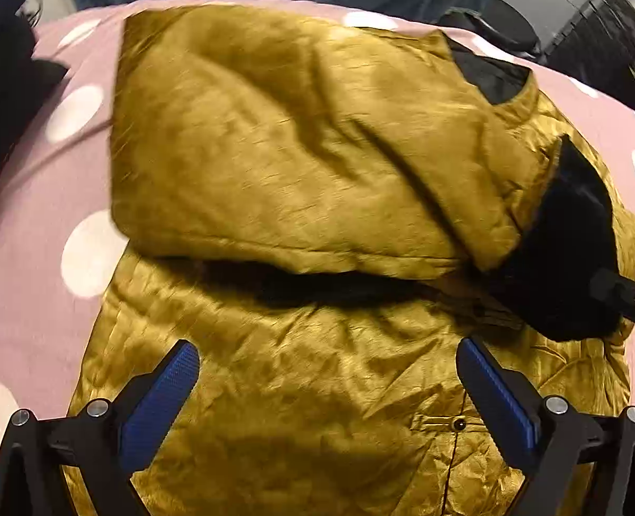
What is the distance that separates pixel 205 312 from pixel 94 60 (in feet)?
1.14

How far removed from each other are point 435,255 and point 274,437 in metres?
0.15

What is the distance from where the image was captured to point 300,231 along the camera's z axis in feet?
0.54

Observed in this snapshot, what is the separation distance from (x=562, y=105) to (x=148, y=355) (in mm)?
560

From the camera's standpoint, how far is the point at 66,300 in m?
0.21

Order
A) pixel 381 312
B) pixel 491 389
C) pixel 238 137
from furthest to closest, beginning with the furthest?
pixel 381 312 > pixel 238 137 > pixel 491 389

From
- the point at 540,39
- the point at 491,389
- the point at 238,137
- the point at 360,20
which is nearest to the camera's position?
the point at 491,389

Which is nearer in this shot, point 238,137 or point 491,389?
point 491,389

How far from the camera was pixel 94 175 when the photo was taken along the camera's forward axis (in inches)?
9.23

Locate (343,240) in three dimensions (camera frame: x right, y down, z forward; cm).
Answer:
(1.4, -0.9, 16.8)

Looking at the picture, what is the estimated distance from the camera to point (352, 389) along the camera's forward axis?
19.5 cm

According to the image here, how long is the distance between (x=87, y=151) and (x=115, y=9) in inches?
11.12

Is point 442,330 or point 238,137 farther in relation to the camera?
point 442,330

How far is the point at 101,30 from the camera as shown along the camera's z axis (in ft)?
0.93

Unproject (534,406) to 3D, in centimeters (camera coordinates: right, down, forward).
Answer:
(5.8, 4.1, 6.6)

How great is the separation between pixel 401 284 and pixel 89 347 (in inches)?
8.77

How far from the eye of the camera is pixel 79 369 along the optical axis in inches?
7.70

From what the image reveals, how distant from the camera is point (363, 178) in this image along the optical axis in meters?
0.17

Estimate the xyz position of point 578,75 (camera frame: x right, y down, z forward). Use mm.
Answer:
(904, -628, 708)

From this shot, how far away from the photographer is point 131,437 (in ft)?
0.21

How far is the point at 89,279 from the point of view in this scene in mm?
214

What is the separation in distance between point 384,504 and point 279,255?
188 millimetres

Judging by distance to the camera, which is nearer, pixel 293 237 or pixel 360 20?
pixel 293 237
